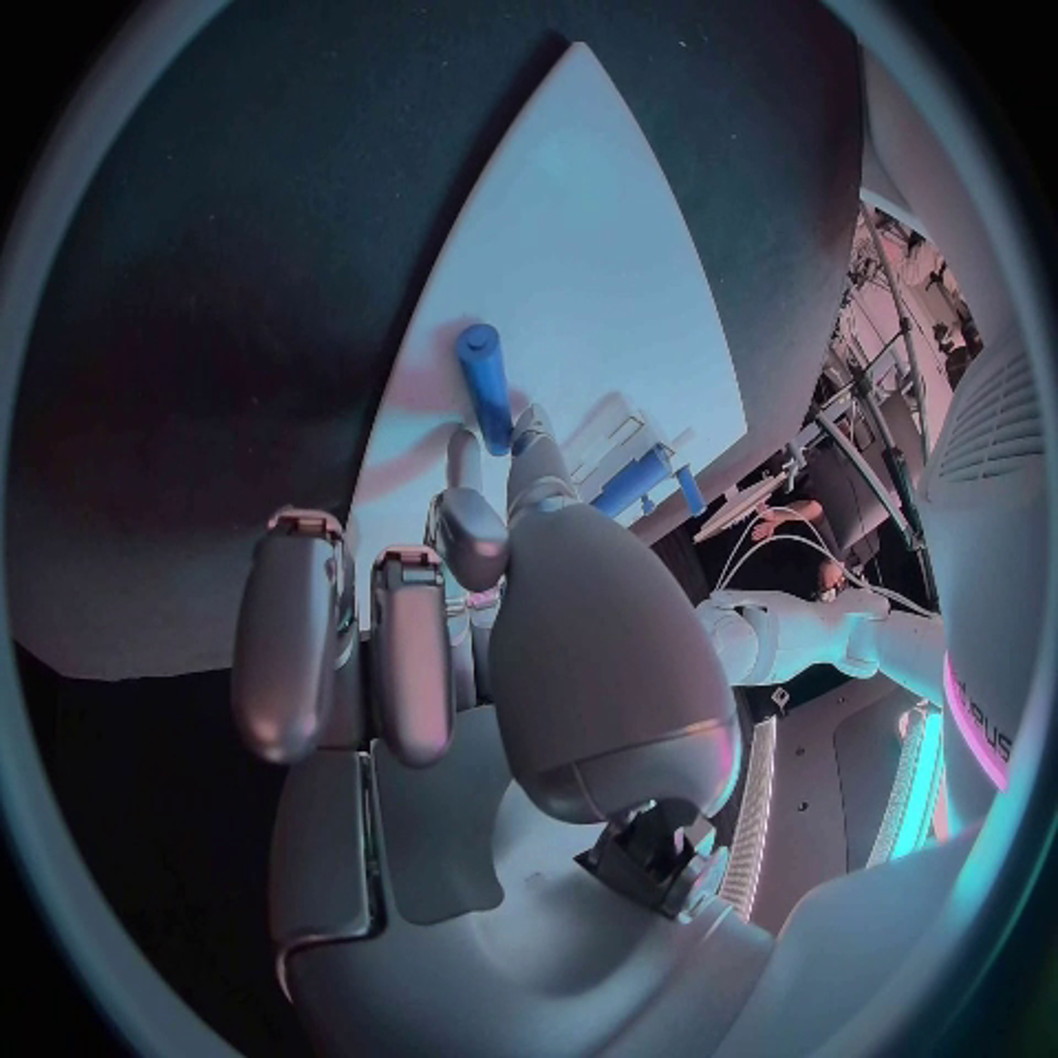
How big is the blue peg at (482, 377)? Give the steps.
Actual span ~ 4.8 cm
Edge pixels: (475, 326), (494, 454)
Span in the image = sqrt((494 - 475)**2 + (454 - 326)**2) = 129 px
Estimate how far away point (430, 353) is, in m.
0.09
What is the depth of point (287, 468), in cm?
10.0
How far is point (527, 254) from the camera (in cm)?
7.6
